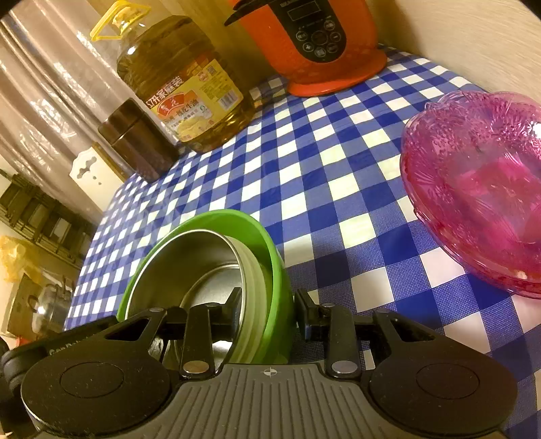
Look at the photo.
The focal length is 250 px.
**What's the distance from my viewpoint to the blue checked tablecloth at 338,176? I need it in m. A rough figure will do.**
around 0.25m

